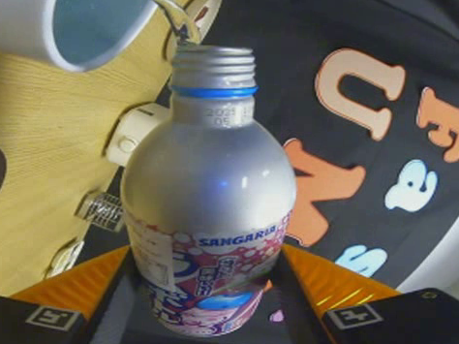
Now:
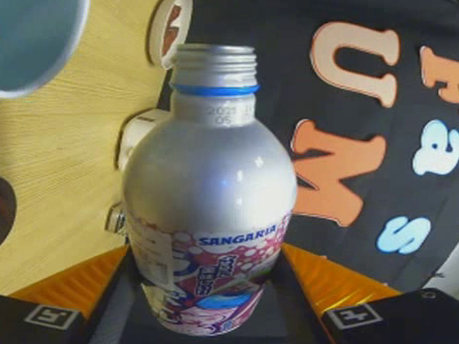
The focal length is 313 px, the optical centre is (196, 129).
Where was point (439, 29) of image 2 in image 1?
[446, 73]
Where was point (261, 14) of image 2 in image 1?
[280, 29]
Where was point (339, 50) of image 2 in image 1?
[345, 78]
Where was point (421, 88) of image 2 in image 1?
[413, 127]
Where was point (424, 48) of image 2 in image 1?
[427, 89]
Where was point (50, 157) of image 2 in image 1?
[49, 133]
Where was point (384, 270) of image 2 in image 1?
hidden
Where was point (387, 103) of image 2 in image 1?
[377, 136]
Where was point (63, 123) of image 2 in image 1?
[70, 101]
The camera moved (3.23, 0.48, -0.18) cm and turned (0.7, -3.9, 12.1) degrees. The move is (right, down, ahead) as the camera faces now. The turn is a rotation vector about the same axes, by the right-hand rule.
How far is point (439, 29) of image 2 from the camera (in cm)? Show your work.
Match in image 1: (446, 73)
Lens distortion: too large to triangulate
Estimated depth: about 71.6 cm
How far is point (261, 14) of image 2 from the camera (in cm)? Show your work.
Match in image 1: (280, 29)
Lens distortion: too large to triangulate
Estimated depth: about 76.3 cm
